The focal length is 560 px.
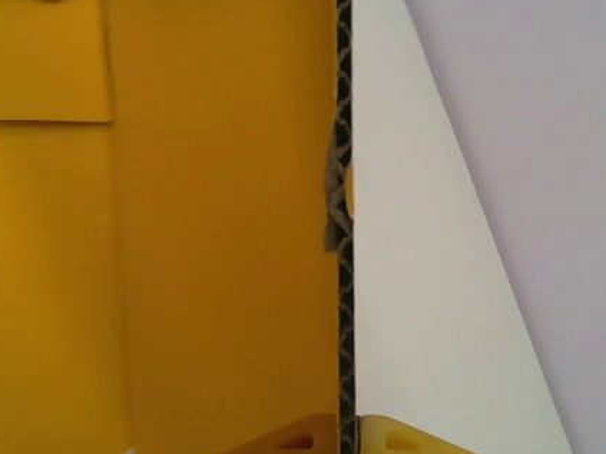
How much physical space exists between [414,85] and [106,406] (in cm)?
42.8

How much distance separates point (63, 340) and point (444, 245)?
37.8cm

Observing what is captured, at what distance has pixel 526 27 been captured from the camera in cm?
45.1

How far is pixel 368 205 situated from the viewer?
1.285ft

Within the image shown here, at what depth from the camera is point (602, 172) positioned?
438 mm

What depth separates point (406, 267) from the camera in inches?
15.92

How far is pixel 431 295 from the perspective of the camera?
0.419 metres

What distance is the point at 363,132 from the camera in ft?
1.347

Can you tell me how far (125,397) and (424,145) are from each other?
397 mm

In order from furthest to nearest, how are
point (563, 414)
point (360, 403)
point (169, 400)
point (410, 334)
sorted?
point (563, 414)
point (410, 334)
point (360, 403)
point (169, 400)

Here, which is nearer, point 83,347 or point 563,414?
point 83,347

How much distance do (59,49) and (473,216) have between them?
44.1cm

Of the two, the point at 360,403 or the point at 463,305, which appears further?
the point at 463,305

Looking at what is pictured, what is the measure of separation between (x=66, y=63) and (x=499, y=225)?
18.50 inches

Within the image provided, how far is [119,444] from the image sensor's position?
0.112 meters

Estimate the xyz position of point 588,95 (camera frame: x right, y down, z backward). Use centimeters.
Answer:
(22.8, -10.6, -43.0)

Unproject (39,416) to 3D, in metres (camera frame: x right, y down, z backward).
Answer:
(-0.050, 0.036, -0.109)

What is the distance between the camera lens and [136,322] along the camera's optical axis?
0.366 ft

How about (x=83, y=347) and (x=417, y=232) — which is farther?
(x=417, y=232)

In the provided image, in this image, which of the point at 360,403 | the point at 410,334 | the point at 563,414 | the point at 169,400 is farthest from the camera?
the point at 563,414

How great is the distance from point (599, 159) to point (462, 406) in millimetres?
228

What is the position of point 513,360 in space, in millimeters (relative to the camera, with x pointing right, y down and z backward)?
(189, 120, -485)

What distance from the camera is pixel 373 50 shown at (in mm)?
449
